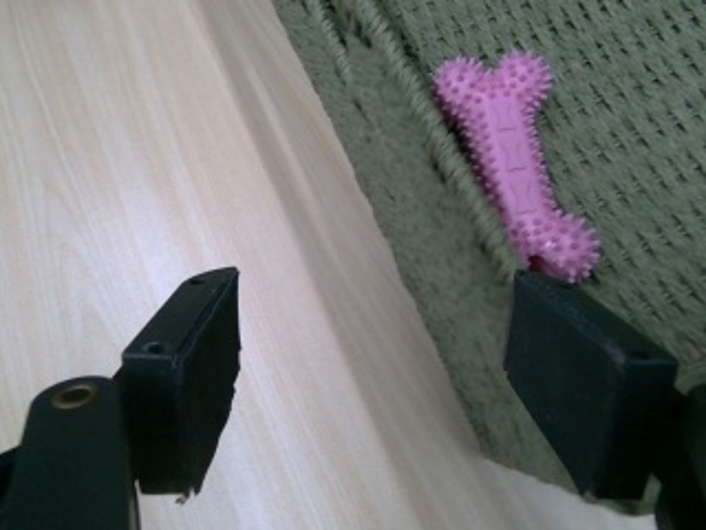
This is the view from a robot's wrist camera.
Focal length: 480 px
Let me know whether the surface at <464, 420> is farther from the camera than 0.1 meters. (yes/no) yes
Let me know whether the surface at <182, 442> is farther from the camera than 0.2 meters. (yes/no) no
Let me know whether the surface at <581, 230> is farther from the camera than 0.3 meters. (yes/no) no
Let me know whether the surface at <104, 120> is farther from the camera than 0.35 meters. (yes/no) no
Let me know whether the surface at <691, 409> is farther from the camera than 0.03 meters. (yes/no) yes
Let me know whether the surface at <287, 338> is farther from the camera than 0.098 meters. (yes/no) yes
